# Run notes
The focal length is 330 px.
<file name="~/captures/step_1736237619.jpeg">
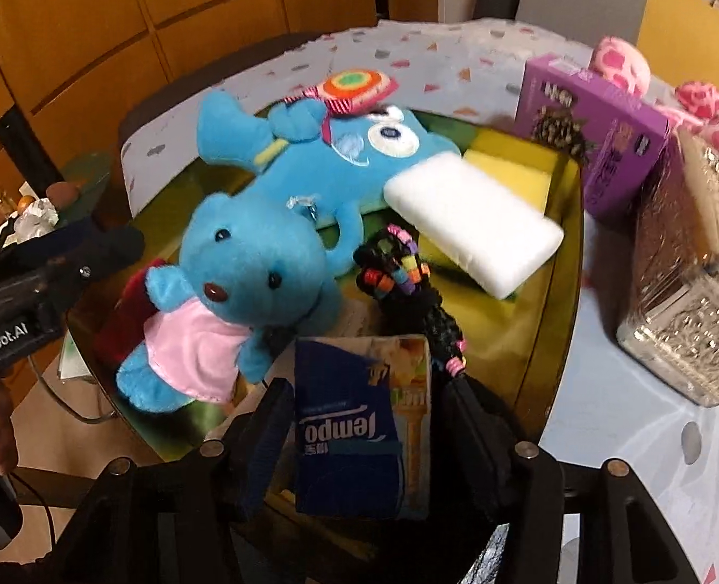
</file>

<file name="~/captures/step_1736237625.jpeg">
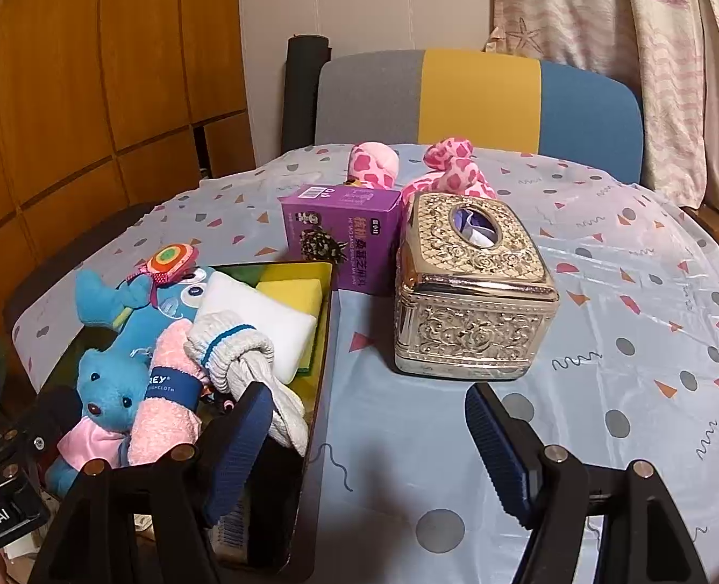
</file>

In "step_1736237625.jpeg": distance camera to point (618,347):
0.274 m.
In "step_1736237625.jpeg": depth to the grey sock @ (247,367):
0.191 m.
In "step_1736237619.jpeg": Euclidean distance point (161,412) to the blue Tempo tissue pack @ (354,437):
0.125 m.
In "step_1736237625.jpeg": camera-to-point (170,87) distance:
0.907 m.
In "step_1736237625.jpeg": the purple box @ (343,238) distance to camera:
0.329 m.
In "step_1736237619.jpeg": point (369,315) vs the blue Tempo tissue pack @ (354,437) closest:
The blue Tempo tissue pack @ (354,437).
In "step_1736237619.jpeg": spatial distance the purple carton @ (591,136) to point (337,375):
0.234 m.
